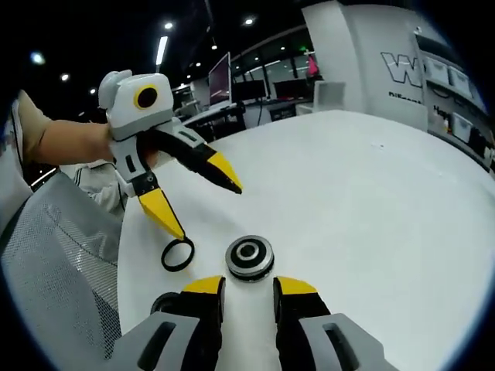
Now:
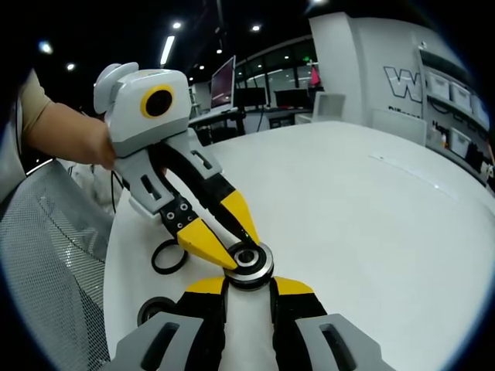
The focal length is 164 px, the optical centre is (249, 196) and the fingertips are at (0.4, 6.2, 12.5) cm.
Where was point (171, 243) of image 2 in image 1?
[179, 242]
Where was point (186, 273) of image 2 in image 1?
[193, 269]
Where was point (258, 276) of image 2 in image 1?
[259, 269]
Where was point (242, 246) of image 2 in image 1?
[244, 241]
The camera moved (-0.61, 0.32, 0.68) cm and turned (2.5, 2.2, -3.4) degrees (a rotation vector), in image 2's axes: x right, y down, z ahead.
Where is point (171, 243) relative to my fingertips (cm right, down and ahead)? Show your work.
Match in image 1: (179, 242)
Lens distortion: too large to triangulate
Depth: about 16.8 cm
Right of the camera: about -9.0 cm
Down from the camera: about 5.5 cm
Offset = (right, down, depth) - fingertips = (-9.0, 5.5, 16.8) - (0.4, 6.2, 12.5) = (-9.4, -0.7, 4.3) cm
Between the fingers? no
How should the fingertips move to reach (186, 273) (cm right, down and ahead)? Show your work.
Match in image 1: (193, 269)
Lens distortion: too large to triangulate
Depth: about 13.5 cm
Right of the camera: about -6.0 cm
Down from the camera: about 7.3 cm
Offset = (right, down, depth) - fingertips = (-6.0, 7.3, 13.5) - (0.4, 6.2, 12.5) = (-6.4, 1.1, 1.0) cm
Between the fingers? no
